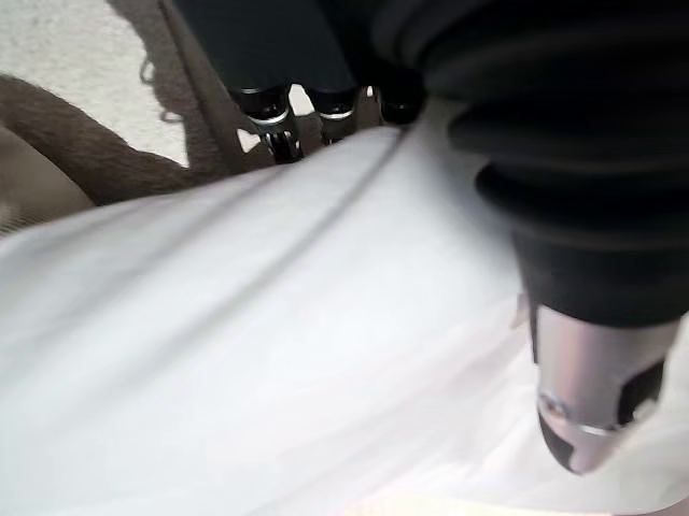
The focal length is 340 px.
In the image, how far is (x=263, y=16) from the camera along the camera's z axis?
68 millimetres

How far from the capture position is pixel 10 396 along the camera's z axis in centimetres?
12.8

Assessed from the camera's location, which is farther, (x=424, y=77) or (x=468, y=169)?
(x=468, y=169)

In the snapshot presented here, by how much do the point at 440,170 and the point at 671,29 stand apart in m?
0.083

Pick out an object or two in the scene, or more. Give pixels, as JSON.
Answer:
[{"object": "duvet", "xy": [270, 355]}]

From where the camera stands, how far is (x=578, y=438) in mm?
108

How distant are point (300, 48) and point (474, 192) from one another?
64 mm

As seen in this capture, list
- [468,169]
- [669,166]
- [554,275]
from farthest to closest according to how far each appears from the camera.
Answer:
[468,169]
[554,275]
[669,166]

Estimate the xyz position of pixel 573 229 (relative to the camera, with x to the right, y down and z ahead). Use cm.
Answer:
(4.3, -0.9, 6.6)

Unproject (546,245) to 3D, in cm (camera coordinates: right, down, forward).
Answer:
(4.2, -0.7, 7.3)

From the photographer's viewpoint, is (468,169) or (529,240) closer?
(529,240)

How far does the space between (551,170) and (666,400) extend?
249 mm

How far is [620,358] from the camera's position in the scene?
0.278 feet

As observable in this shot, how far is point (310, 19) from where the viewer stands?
0.218 ft

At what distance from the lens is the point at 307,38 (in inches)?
2.77

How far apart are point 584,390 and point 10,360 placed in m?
0.202

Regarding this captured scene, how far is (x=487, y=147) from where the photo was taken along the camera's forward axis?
66mm

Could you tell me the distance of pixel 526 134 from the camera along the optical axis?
0.192 ft
